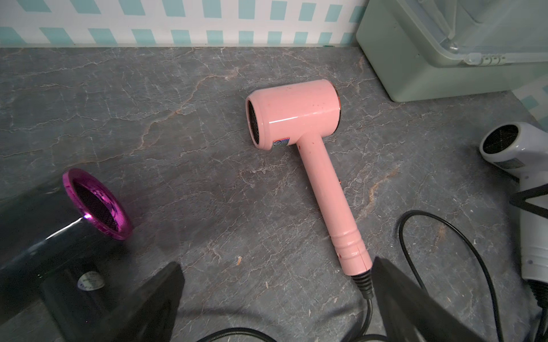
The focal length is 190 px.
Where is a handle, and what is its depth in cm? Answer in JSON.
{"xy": [352, 254], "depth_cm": 21.3}
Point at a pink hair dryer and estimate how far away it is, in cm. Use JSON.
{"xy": [294, 113], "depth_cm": 23.4}
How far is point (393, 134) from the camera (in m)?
0.34
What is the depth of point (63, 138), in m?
0.23
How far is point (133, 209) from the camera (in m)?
0.22
